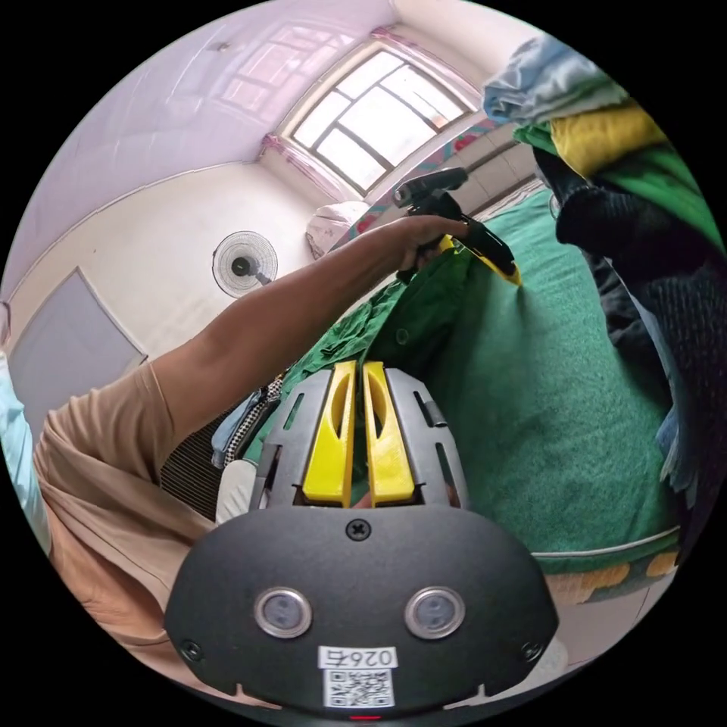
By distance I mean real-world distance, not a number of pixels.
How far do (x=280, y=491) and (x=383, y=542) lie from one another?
35 millimetres

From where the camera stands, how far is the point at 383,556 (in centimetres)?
3.9

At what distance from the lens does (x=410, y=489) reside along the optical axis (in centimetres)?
6.0

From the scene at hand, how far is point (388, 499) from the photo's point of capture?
59 millimetres

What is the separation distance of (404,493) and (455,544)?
0.023 meters

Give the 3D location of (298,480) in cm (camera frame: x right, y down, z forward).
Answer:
(-2.2, 3.6, 6.2)

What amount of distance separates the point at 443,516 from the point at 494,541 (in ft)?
0.056

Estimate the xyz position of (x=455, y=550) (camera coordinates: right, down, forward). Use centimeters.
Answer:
(2.2, 4.5, 3.9)

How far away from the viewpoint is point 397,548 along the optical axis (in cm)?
4.1

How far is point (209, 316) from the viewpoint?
58.73 inches

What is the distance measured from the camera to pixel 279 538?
41 millimetres

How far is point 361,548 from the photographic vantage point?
0.041 metres

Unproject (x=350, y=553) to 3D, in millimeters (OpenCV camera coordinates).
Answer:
(-4, 44, 40)

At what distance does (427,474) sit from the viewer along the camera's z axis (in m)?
0.063

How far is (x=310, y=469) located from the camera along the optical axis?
0.215ft
